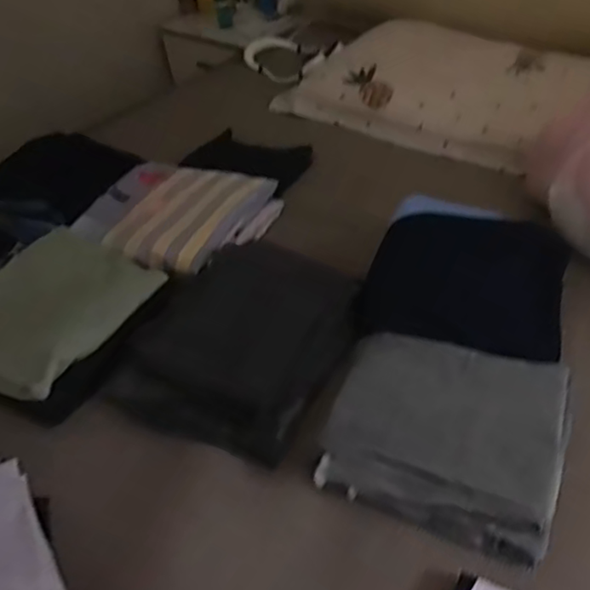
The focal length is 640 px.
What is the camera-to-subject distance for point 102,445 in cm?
79.4

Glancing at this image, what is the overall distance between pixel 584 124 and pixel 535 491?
535 mm

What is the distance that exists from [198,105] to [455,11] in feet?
2.65

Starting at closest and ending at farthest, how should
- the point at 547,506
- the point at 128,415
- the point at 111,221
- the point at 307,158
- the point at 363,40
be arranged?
the point at 547,506 < the point at 128,415 < the point at 111,221 < the point at 307,158 < the point at 363,40

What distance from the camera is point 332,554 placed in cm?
68.2

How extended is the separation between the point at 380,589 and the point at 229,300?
1.289 feet

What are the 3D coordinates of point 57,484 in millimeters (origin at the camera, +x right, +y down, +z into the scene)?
(-266, 212, 778)

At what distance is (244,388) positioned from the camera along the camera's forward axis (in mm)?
794

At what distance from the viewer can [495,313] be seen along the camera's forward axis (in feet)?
3.33

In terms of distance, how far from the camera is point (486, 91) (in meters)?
1.24

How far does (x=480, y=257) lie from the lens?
0.99 metres

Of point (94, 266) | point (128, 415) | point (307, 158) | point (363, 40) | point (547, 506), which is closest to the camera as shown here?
point (547, 506)

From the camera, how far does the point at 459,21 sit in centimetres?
172.4

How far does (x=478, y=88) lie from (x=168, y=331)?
813 mm

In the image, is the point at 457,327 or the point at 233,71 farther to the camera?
the point at 233,71

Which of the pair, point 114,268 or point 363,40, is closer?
point 114,268

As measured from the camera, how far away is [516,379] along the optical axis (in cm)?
75.8

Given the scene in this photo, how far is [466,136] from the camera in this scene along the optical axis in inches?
47.64

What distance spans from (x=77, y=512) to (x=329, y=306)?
36.7 centimetres

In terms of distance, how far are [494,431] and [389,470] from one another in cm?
12.8

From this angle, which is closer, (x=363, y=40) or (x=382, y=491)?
(x=382, y=491)

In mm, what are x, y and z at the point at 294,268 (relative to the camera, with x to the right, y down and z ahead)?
(0, -37, 872)

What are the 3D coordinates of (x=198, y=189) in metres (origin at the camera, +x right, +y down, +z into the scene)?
(-0.163, -0.182, 1.102)
